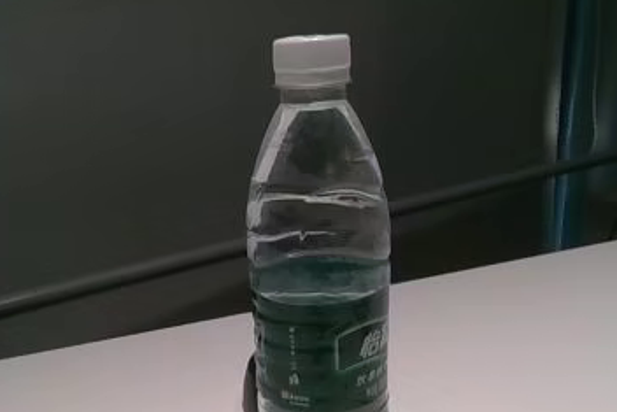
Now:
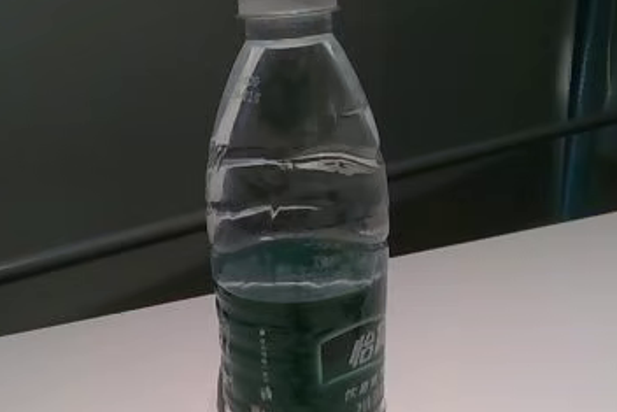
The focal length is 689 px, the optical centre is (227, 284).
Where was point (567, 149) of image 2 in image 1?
[556, 189]
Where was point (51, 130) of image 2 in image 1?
[79, 169]
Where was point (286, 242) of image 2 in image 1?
[311, 259]
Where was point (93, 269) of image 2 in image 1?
[115, 297]
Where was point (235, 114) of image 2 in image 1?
[273, 160]
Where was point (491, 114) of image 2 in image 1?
[485, 156]
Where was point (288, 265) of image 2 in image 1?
[312, 278]
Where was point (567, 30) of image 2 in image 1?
[554, 79]
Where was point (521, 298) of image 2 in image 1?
[508, 319]
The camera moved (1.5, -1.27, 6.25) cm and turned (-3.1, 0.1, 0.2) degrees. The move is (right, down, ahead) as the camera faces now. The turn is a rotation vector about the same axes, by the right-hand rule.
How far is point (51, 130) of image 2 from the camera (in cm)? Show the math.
Same point in image 1: (79, 169)
Lens distortion: small
Corrected for the turn = (79, 169) rotated by (3.1, -0.1, -0.2) degrees = (76, 131)
Disparity in x = 76 - 51 = 25 px
Pixels from centre = 76 - 227 = -151 px
Depth = (focal length · move right - pixels from centre · move ahead) / disparity = (689 · 1.5 - (-151) · 6.25) / 25 = (1033.5 - (-943.75)) / 25 = 1977.25 / 25 = 79.1 cm
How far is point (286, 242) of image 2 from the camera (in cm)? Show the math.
Same point in image 1: (311, 259)
Lens distortion: small
Corrected for the turn = (311, 259) rotated by (3.1, -0.1, -0.2) degrees = (310, 221)
Disparity in x = 310 - 286 = 24 px
Pixels from centre = 310 - 227 = 83 px
Depth = (focal length · move right - pixels from centre · move ahead) / disparity = (689 · 1.5 - 83 · 6.25) / 24 = (1033.5 - 518.75) / 24 = 514.75 / 24 = 21.4 cm
